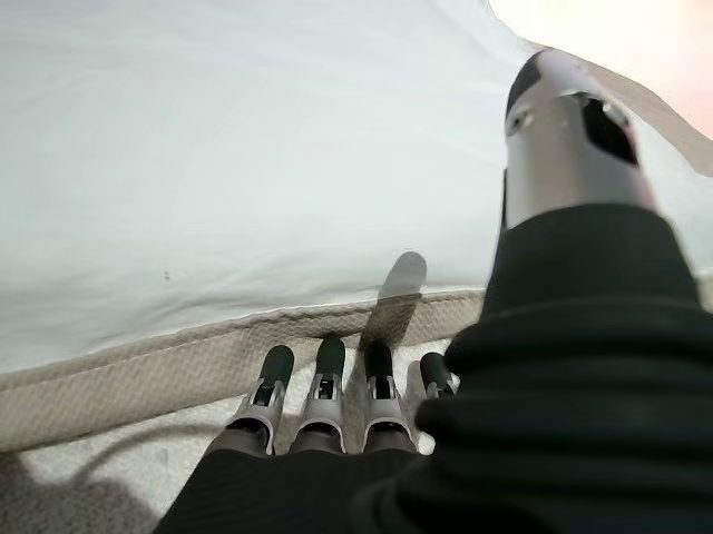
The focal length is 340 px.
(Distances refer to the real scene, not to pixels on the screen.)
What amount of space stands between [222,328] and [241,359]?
0.012 metres

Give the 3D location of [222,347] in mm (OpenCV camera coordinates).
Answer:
(-39, 24, 106)

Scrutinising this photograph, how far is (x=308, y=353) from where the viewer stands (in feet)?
0.381

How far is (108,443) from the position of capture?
0.324 ft

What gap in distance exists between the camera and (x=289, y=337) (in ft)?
0.371

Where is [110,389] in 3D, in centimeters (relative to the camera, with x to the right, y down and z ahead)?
(-6.8, 3.4, 9.8)

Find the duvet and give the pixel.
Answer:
(224, 146)

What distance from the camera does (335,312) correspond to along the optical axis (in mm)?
115

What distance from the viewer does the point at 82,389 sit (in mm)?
95

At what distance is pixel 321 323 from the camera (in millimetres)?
115

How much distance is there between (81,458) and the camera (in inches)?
3.78

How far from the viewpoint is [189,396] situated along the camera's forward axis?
10.7 centimetres
